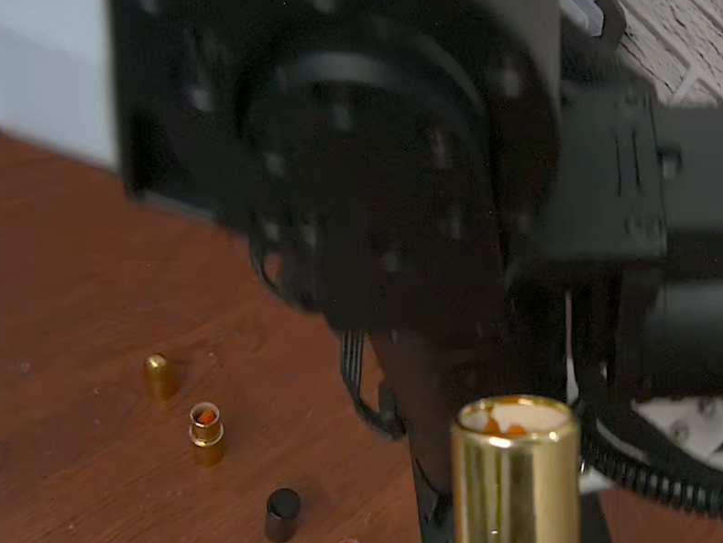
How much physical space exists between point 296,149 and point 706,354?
93mm

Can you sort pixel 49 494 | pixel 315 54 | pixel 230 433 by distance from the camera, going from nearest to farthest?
pixel 315 54 < pixel 49 494 < pixel 230 433

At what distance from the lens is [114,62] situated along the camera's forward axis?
0.306 ft

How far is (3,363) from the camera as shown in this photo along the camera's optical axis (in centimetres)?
48.0

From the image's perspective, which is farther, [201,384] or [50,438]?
[201,384]

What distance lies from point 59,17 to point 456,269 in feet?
0.213

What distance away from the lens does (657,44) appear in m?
0.593

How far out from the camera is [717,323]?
12.1cm

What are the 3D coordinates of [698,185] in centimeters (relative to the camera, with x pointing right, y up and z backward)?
(6.8, 1.7, -11.6)

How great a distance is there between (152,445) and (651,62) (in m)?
0.548

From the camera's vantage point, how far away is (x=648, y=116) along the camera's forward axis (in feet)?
0.399

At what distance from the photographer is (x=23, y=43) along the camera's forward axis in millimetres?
90

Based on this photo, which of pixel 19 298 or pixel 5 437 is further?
pixel 19 298

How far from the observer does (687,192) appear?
4.55 inches

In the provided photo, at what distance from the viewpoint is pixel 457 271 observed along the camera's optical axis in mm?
119

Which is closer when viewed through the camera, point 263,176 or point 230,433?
point 263,176

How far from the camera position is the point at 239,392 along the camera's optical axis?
48.8 cm

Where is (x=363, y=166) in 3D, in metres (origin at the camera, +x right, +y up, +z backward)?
(0.001, 0.015, -0.104)

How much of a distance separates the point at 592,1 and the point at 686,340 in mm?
496

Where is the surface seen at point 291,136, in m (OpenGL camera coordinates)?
(-0.009, 0.018, -0.102)

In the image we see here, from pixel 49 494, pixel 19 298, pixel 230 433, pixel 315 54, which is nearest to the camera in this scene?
pixel 315 54

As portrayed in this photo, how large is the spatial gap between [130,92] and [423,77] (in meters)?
0.039
